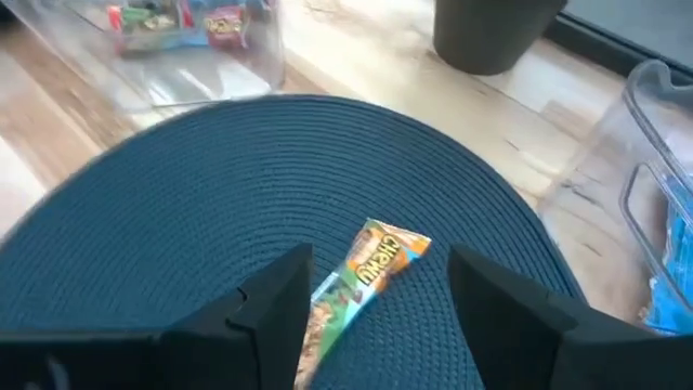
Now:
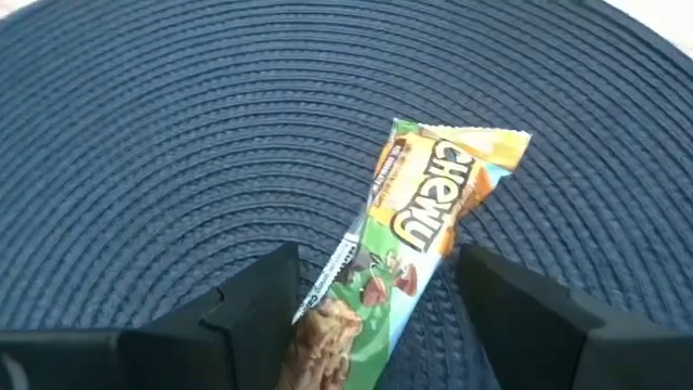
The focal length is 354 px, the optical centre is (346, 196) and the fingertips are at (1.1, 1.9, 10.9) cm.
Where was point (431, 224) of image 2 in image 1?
[374, 273]
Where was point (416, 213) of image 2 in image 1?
[368, 267]
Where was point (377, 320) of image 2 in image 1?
[340, 312]
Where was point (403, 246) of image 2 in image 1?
[359, 281]
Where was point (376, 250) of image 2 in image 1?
[346, 281]
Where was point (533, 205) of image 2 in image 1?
[425, 279]
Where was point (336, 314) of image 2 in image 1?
[321, 307]
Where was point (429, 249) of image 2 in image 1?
[370, 284]
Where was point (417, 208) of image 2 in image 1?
[369, 265]
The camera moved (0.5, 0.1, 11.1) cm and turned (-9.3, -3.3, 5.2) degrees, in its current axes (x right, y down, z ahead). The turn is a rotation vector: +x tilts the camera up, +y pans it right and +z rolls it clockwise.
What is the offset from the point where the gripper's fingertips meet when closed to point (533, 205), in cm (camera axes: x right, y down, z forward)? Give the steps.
Same point in image 1: (425, 279)
Lens distortion: small
With the camera's turn undone = (425, 279) rotated by (9.3, 3.3, -5.2) degrees = (449, 213)
Shift in x = 449 − 533 = -84 px
Pixels from centre = 449 − 346 = 103 px
Depth = (focal length × move right − pixels from centre × move ahead) ÷ shift = (354 × 0.5 − 103 × 11.1) ÷ (-84) = (177 − 1143.3) ÷ (-84) = -966.3 ÷ (-84) = 11.5 cm
Right of the camera = (x − centre x) × depth ÷ focal length = (533 − 346) × 11.5 ÷ 354 = 6.1 cm
Down from the camera = (y − centre y) × depth ÷ focal length = (205 − 196) × 11.5 ÷ 354 = 0.3 cm
Offset = (right, down, depth) − fingertips = (6.1, 0.3, 11.5) − (1.1, 1.9, 10.9) = (5.0, -1.6, 0.6) cm
If I closed now, would that point be between the fingertips? no
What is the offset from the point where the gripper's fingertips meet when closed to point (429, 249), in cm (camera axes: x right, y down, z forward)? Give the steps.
Same point in image 1: (370, 284)
Lens distortion: small
With the camera's turn undone = (370, 284) rotated by (9.3, 3.3, -5.2) degrees = (395, 222)
Shift in x = 395 − 429 = -34 px
Pixels from centre = 395 − 346 = 49 px
Depth = (focal length × move right − pixels from centre × move ahead) ÷ shift = (354 × 0.5 − 49 × 11.1) ÷ (-34) = (177 − 543.9) ÷ (-34) = -366.9 ÷ (-34) = 10.8 cm
Right of the camera = (x − centre x) × depth ÷ focal length = (429 − 346) × 10.8 ÷ 354 = 2.5 cm
Down from the camera = (y − centre y) × depth ÷ focal length = (249 − 196) × 10.8 ÷ 354 = 1.6 cm
Offset = (right, down, depth) − fingertips = (2.5, 1.6, 10.8) − (1.1, 1.9, 10.9) = (1.4, -0.3, -0.1) cm
If I closed now, would that point be between the fingertips? yes
